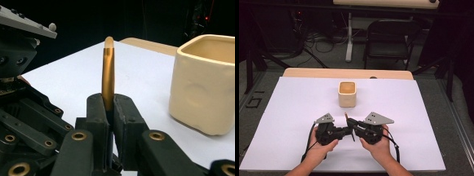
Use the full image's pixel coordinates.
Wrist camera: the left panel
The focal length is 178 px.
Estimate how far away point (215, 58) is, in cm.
25.6
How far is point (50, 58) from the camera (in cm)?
128.8
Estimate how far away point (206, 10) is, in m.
1.741
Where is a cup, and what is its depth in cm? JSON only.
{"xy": [218, 81], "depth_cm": 19.3}
